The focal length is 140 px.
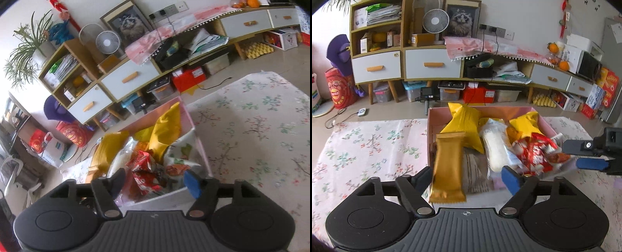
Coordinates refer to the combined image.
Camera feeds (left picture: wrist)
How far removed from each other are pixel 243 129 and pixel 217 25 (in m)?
0.885

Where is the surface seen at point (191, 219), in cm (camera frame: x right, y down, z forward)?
(1.6, 3.6, 5.4)

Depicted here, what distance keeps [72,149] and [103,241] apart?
1.674 meters

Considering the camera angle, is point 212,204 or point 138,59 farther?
point 138,59

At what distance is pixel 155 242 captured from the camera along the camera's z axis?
40 millimetres

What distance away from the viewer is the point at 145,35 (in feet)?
2.546

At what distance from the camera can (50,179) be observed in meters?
1.374

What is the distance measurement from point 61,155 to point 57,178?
27.3cm

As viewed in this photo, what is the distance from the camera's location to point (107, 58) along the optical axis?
80.2 cm

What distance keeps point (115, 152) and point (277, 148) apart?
0.951ft

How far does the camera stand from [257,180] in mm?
150

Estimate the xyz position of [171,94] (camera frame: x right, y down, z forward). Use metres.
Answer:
(0.115, -0.314, 1.021)

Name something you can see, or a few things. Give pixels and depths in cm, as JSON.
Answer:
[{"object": "green-and-white pack", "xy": [184, 153], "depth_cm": 18.4}, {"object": "red packet", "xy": [145, 169], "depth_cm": 18.8}]

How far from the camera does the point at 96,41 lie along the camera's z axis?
0.769 m

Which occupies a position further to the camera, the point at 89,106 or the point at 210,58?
the point at 89,106

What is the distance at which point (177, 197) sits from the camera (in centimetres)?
16.9

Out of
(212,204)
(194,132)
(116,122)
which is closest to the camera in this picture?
(212,204)

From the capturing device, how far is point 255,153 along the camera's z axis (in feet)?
0.568
